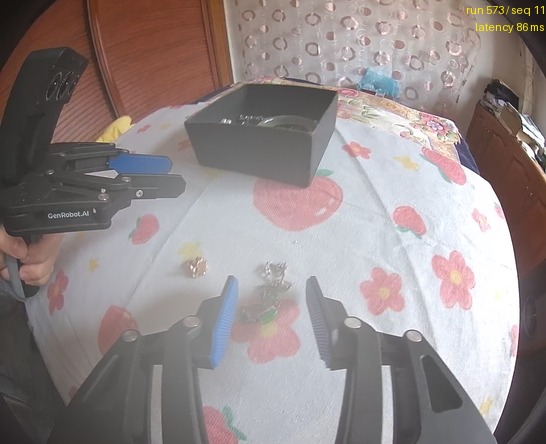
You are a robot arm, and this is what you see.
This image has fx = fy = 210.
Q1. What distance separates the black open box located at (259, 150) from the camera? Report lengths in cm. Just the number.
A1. 16.8

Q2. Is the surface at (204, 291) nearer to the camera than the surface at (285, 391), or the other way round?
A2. surface at (285, 391)

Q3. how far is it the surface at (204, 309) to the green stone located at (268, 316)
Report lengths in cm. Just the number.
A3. 4.6

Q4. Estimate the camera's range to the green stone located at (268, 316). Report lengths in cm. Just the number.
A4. 11.9

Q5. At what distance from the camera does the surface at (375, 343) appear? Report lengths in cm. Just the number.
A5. 6.1

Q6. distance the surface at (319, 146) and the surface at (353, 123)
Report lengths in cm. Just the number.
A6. 13.6

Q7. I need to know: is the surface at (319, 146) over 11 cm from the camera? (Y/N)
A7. Y

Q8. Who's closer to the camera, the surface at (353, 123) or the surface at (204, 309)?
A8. surface at (204, 309)

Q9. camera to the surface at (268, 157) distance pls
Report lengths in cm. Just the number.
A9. 17.1

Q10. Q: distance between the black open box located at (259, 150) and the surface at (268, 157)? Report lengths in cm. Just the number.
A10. 0.9

